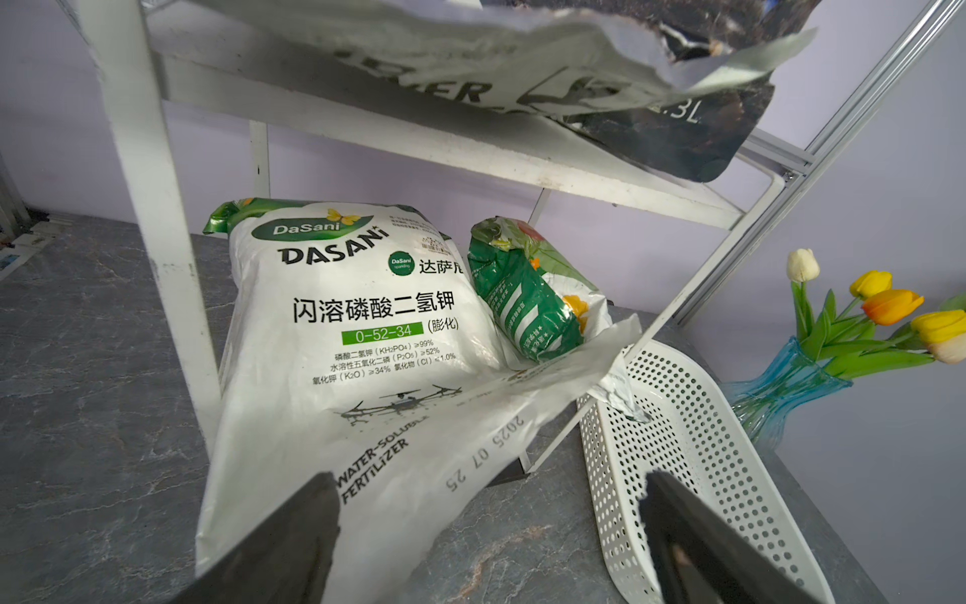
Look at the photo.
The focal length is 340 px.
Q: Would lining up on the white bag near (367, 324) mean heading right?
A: nope
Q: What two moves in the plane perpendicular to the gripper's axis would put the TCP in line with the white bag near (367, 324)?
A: Left 7.6 centimeters; down 2.4 centimeters.
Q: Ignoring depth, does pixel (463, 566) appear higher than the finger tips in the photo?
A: Nope.
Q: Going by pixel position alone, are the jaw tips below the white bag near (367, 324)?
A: Yep.
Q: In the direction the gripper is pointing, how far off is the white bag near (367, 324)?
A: 12.4 centimeters.
